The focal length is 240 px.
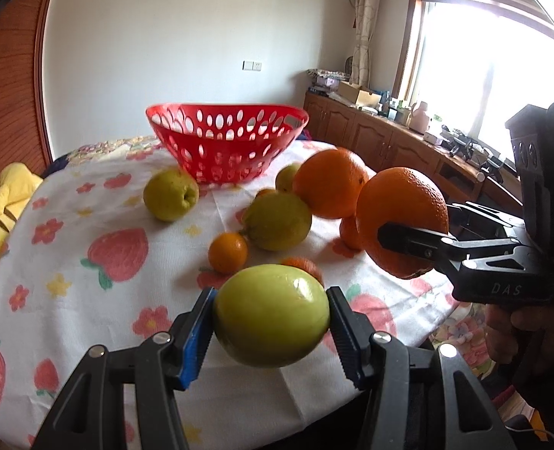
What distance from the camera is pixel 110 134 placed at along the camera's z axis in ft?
5.239

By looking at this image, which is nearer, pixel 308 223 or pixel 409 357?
pixel 409 357

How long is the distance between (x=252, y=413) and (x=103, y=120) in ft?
7.497

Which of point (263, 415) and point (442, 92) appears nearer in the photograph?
point (263, 415)

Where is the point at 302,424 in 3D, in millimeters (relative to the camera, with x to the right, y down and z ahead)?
(18, 134, 114)

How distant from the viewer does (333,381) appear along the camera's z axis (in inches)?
5.55

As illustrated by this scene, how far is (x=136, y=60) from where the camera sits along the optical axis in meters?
1.306

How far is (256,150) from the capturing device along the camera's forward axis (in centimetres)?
27.1

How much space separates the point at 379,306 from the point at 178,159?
0.301 metres

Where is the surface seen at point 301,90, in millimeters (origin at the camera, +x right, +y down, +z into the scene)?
(252, -1345, 2072)

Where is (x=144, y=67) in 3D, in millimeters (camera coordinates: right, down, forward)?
(-1083, -1316, 1379)

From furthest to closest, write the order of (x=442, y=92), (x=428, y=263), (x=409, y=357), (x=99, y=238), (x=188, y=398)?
(x=442, y=92) > (x=99, y=238) > (x=428, y=263) > (x=188, y=398) > (x=409, y=357)

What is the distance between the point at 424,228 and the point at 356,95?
180.2 centimetres

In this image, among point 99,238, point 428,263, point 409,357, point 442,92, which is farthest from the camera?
point 442,92

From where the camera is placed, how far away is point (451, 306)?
0.209 meters

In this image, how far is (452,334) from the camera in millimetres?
442

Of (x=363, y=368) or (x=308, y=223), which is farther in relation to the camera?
(x=308, y=223)

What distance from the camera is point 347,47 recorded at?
187.0 cm

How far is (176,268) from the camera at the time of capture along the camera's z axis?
20.1cm

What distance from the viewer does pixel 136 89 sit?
1475 millimetres

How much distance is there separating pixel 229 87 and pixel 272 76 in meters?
0.409

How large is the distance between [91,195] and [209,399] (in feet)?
1.050

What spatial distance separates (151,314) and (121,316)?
2.8 cm
